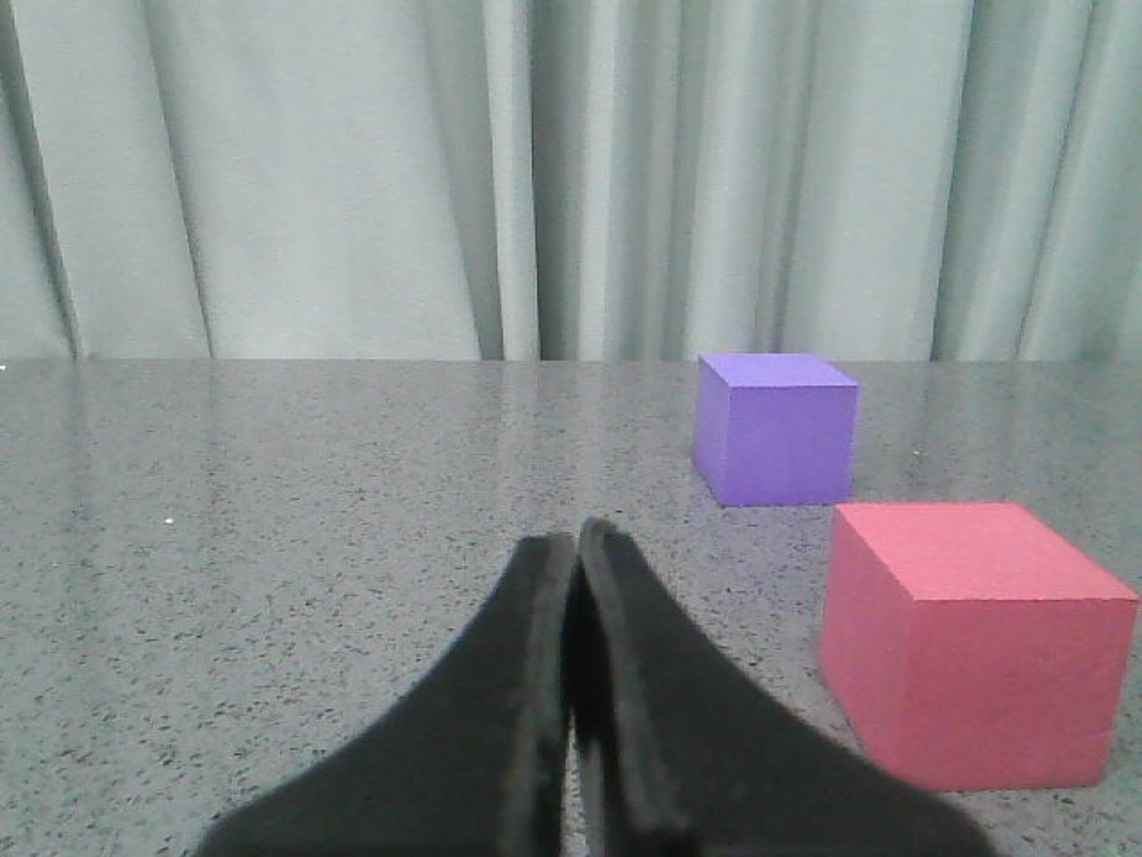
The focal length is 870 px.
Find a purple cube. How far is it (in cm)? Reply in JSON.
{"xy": [775, 420], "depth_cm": 40.5}
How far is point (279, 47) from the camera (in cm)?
59.7
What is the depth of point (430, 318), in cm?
65.6
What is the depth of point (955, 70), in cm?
62.5
